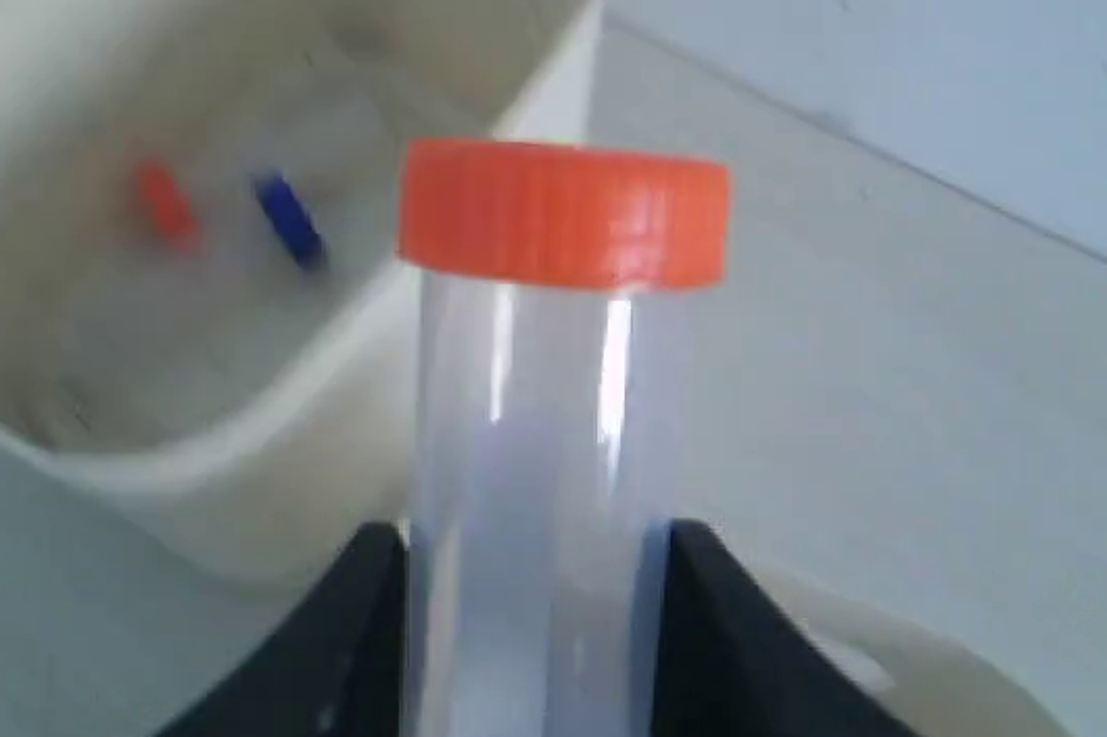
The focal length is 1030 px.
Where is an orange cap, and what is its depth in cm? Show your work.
Location: (556, 216)
Edges: (558, 284), (568, 147)
Apparent size = √((568 − 558)² + (284 − 147)²) = 137 px
Real size ≈ 1.1 cm
Distance from the camera = focal length × real size ÷ apparent size = 1030 × 1.1 ÷ 137 = 8.3 cm
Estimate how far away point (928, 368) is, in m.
0.415
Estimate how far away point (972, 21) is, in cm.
39.7
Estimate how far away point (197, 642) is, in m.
0.377
